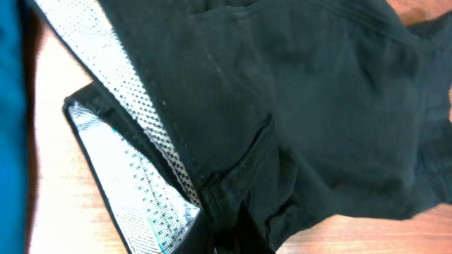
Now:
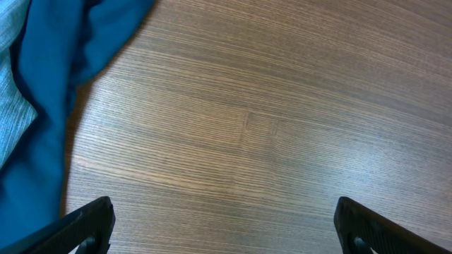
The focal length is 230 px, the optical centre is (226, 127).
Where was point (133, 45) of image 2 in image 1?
out of view
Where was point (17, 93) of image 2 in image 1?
out of view
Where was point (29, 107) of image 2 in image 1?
out of view
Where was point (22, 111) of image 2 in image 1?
out of view
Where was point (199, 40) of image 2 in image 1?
out of view
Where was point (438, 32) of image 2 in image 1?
out of view
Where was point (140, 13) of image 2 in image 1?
out of view
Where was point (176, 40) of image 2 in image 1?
out of view
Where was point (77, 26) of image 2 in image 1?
out of view
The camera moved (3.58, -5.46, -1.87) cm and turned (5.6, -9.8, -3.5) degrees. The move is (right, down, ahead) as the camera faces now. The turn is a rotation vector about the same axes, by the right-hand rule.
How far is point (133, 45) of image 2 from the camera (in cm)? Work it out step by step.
Match in image 1: out of view, so can't triangulate
Depth ≈ 23.9 cm
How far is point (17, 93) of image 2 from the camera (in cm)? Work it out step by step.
Match in image 1: out of view, so can't triangulate
Depth ≈ 18.4 cm
